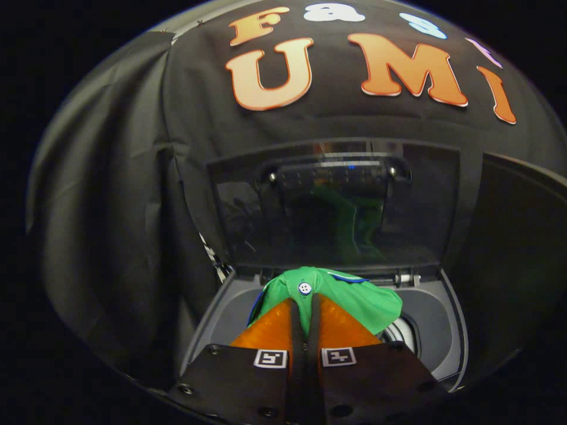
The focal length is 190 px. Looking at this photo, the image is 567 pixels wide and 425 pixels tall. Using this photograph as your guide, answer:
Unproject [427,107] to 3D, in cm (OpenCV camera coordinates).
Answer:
(41.9, -37.9, 37.3)

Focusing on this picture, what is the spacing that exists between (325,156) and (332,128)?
0.383 m

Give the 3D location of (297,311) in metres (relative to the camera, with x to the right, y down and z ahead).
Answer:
(0.007, 0.074, 0.110)

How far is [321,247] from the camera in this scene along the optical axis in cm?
27.7

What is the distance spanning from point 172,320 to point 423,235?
0.937m

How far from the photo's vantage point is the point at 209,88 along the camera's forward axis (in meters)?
0.578

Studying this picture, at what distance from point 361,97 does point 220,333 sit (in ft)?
2.359

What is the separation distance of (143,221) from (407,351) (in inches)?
29.67

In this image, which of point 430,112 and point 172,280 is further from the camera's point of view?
point 172,280

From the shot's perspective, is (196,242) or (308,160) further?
(196,242)

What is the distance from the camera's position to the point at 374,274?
264 mm

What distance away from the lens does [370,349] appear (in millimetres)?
56

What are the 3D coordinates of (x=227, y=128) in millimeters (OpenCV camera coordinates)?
(-219, -359, 646)

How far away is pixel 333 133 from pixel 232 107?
386mm

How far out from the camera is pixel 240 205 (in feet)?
0.922

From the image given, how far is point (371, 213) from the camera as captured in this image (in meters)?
0.237

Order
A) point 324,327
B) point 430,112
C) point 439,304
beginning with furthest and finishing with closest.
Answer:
point 430,112 → point 439,304 → point 324,327

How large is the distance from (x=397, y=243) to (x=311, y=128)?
47.2 centimetres

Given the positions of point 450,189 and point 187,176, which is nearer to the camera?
point 450,189

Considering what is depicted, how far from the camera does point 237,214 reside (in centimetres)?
28.9

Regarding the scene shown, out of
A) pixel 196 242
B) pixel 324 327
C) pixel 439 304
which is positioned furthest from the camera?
pixel 196 242

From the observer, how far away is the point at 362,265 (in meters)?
0.270

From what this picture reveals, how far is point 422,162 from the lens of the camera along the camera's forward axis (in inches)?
7.52
